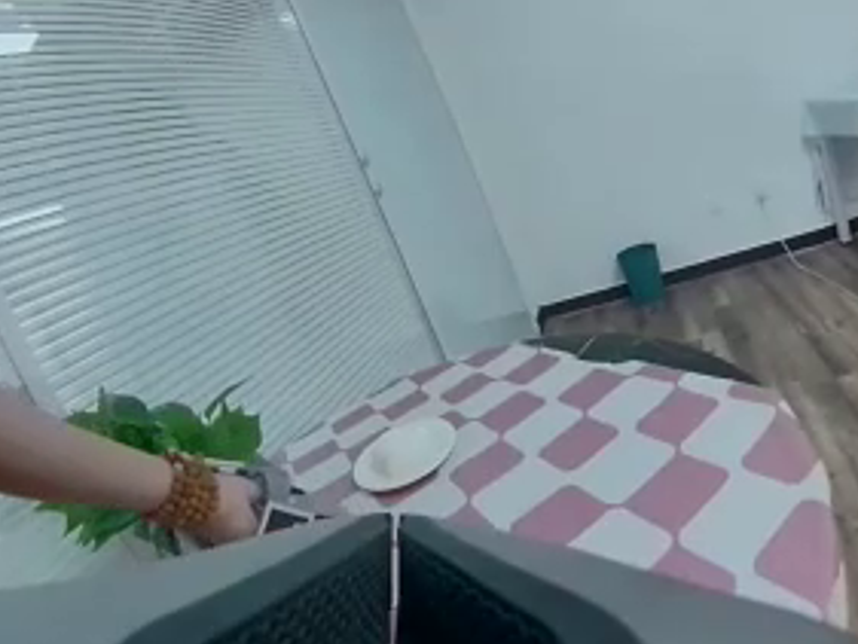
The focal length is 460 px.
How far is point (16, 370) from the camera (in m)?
0.49
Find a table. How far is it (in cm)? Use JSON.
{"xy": [685, 441], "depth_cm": 35.6}
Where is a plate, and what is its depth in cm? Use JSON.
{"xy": [404, 456], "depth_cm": 53.0}
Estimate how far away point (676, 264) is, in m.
2.11
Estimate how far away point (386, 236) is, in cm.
135.8
